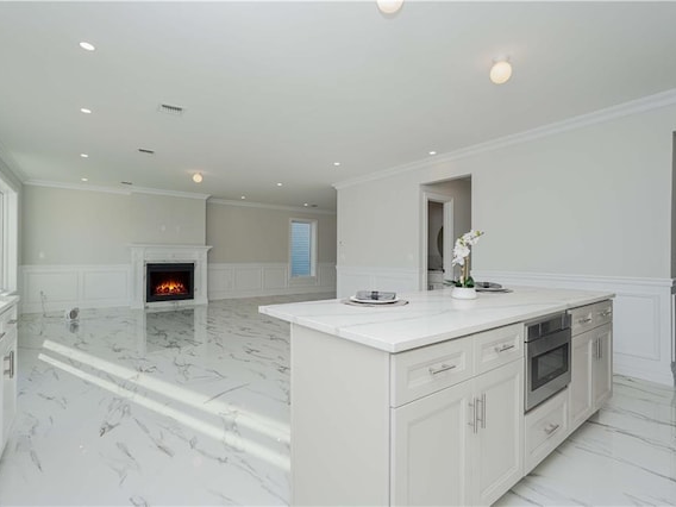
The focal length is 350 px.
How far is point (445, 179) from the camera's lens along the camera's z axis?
5.20 m

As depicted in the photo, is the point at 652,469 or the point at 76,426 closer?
the point at 652,469

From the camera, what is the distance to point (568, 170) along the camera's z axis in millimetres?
3850

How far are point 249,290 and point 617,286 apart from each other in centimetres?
786

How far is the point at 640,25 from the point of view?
2.22 metres

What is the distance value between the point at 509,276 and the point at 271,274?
6.76 meters

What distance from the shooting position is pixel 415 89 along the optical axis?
121 inches

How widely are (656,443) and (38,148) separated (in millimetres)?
6956

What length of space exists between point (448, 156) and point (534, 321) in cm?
376

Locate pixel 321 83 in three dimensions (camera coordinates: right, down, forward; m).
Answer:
(-0.13, -1.42, 2.97)

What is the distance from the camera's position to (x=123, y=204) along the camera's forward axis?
752 centimetres

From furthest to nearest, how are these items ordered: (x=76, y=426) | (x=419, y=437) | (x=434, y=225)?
(x=434, y=225) > (x=76, y=426) > (x=419, y=437)

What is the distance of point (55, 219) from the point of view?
690cm

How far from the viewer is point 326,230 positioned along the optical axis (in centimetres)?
1091

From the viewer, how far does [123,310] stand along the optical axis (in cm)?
719

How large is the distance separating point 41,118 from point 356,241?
187 inches

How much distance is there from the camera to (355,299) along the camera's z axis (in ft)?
6.45

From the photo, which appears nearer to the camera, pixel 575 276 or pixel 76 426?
pixel 76 426

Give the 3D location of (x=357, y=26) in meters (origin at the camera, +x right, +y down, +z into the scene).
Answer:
(0.12, -1.43, 2.23)

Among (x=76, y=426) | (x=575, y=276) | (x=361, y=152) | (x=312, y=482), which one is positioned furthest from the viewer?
(x=361, y=152)

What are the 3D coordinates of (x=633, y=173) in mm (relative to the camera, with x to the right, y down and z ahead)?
(2853, -774, 3420)

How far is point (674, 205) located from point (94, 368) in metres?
5.75
